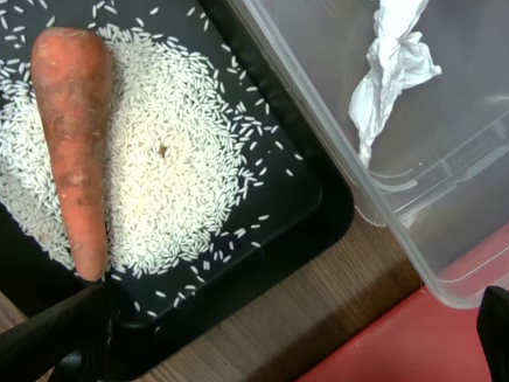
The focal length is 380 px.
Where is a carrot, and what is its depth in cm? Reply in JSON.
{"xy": [70, 58], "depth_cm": 18.4}
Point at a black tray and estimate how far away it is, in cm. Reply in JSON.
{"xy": [309, 200], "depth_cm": 25.7}
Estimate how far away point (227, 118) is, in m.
0.237
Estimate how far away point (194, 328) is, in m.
0.242
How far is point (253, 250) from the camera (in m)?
0.257
